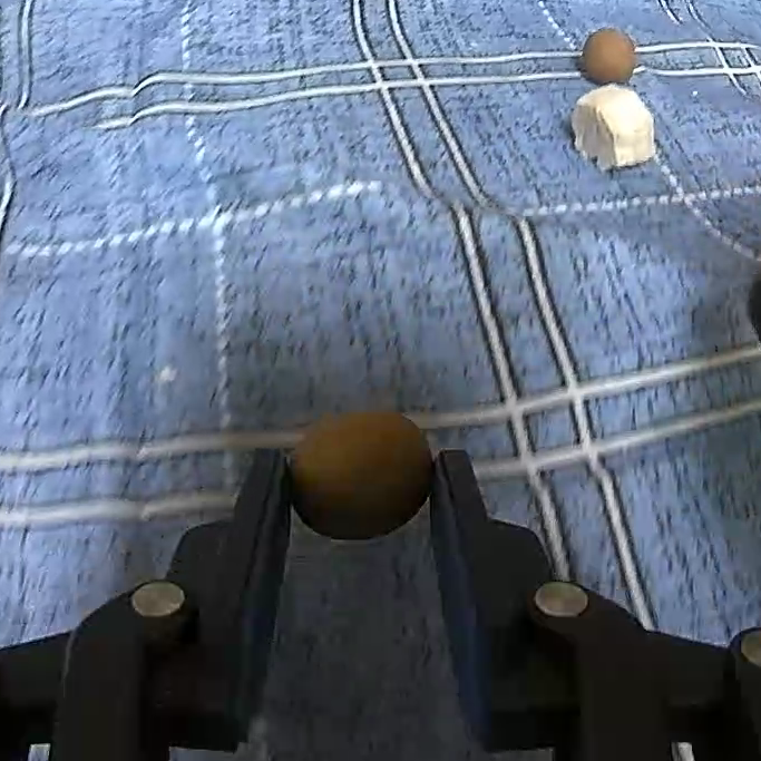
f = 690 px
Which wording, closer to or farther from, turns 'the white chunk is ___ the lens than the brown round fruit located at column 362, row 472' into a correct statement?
farther from
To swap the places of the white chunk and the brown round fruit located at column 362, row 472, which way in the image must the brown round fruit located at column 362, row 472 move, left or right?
right
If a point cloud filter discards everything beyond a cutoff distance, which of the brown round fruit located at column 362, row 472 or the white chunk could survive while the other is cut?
the brown round fruit
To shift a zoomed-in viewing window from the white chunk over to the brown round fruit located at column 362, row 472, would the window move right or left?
left
